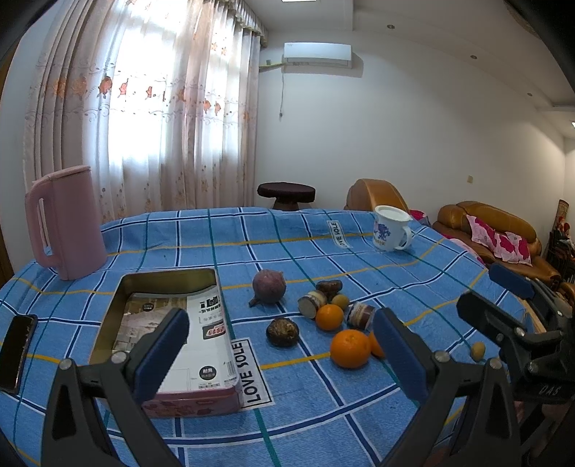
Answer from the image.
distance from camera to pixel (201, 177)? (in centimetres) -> 167.6 centimetres
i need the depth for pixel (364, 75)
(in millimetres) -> 2045 millimetres
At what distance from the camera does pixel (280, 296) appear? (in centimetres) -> 30.5 centimetres
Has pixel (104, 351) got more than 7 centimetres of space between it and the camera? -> yes
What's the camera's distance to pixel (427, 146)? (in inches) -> 85.5 inches
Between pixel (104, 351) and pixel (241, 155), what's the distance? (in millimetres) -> 2333 millimetres
